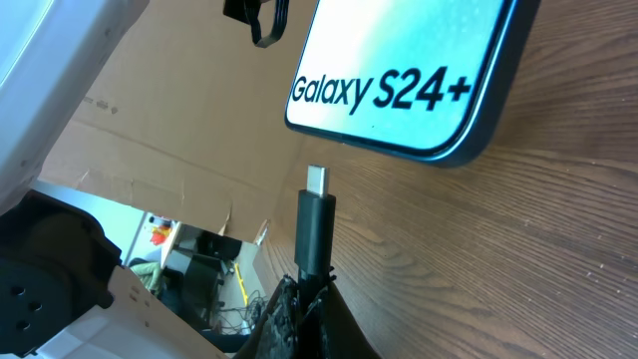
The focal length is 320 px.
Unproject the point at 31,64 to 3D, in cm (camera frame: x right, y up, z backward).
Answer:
(-15.4, 6.2, -17.4)

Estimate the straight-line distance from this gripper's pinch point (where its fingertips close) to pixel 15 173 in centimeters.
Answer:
20.3

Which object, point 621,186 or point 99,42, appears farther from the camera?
point 621,186

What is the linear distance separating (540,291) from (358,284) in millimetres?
252

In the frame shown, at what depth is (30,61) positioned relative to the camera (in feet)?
0.568

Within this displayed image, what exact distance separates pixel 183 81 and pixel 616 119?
72.5 centimetres

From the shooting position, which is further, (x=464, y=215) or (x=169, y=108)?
(x=169, y=108)

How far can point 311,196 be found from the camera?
0.294 feet

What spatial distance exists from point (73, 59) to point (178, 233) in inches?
136.09

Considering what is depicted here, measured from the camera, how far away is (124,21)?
0.196 metres

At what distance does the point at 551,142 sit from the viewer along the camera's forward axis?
31.4 cm

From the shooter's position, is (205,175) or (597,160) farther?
(205,175)

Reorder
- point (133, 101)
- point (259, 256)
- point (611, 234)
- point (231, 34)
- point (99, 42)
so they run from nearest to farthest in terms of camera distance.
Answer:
point (99, 42) < point (611, 234) < point (133, 101) < point (231, 34) < point (259, 256)

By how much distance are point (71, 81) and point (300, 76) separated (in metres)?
0.157

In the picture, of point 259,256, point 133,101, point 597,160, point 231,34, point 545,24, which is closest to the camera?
point 597,160

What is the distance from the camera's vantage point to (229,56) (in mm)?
743

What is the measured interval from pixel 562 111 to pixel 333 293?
0.347m

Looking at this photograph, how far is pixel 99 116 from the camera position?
671 mm

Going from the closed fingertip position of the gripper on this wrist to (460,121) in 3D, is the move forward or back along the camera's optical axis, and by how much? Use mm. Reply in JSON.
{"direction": "back", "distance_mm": 37}

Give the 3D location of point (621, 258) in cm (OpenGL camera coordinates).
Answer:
(22.9, -6.1, -24.1)

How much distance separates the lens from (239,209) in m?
0.842

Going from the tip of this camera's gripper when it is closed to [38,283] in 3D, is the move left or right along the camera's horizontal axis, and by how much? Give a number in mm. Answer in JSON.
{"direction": "left", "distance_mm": 165}

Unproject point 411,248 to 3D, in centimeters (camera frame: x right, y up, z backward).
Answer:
(12.3, -9.2, -42.0)

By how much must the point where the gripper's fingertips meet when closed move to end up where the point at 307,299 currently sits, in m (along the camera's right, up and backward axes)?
(-0.002, 0.004, 0.013)

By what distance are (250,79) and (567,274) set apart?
2.310 feet

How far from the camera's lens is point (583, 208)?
0.893 ft

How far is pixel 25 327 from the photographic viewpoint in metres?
0.196
